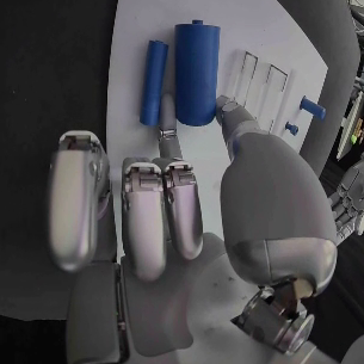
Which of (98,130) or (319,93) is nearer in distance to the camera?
(98,130)

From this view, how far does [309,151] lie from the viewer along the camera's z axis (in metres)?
0.354

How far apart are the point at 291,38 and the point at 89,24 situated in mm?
233

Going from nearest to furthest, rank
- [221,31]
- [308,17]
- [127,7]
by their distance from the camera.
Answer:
1. [127,7]
2. [221,31]
3. [308,17]

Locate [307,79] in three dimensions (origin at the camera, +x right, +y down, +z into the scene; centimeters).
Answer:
(21.1, -13.1, 19.0)

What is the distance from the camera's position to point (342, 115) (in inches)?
16.25

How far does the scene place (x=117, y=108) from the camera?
0.114 metres

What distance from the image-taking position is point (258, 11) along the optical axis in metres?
0.110

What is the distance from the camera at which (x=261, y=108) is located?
0.507ft

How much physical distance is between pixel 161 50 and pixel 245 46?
0.307 feet

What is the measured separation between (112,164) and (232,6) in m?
0.158

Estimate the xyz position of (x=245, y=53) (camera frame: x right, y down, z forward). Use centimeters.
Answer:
(6.3, -10.4, 13.0)

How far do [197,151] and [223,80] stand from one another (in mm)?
66

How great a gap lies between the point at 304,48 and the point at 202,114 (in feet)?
0.705

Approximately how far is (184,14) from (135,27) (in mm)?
40

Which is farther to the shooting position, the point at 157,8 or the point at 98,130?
the point at 98,130

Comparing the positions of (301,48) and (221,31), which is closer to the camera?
(221,31)

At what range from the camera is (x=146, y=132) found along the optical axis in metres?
0.135

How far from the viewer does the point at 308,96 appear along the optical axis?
0.696 ft

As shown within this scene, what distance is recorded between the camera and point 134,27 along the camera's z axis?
0.291 ft

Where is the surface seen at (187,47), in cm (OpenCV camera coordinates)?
(0.2, -7.1, 8.9)

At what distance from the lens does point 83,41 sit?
84mm

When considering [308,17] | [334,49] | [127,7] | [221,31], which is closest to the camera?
[127,7]
